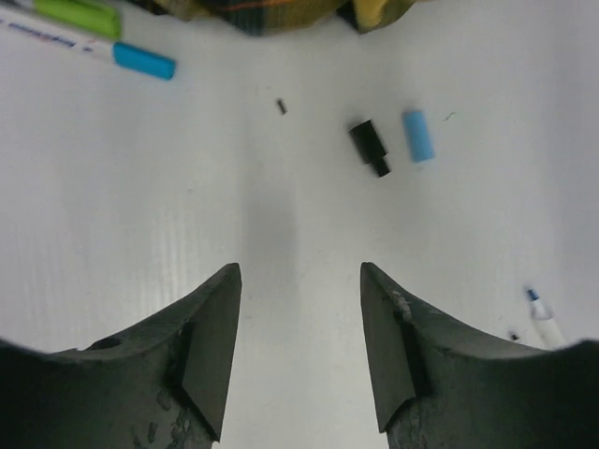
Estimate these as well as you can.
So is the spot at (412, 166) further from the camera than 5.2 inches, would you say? yes
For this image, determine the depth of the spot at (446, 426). Somewhere near 2.5 inches.
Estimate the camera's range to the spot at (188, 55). I'd estimate 8.2 inches.
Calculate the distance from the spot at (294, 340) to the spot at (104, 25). ~8.1 inches
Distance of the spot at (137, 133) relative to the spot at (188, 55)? Somewhere around 2.1 inches.
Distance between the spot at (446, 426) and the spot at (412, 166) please Roughly 7.3 inches in a straight line.
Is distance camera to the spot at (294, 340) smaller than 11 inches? yes
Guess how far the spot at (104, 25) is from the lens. That's 7.6 inches.
